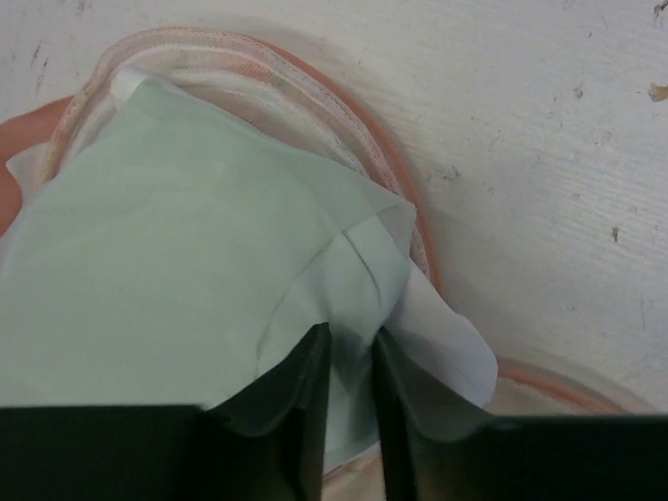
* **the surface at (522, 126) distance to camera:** 16 centimeters
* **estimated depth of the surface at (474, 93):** 16 centimeters
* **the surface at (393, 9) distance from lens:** 17 centimeters
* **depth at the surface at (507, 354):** 17 centimeters
